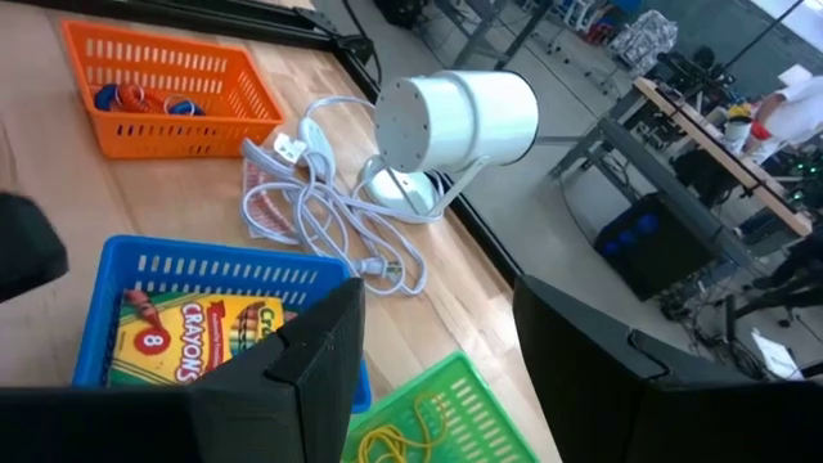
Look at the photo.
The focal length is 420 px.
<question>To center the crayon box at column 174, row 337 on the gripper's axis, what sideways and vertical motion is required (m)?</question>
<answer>Move the gripper 0.150 m to the left and 0.090 m down.</answer>
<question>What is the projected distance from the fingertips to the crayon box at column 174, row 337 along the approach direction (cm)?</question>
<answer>About 11.1 cm, forward only.</answer>
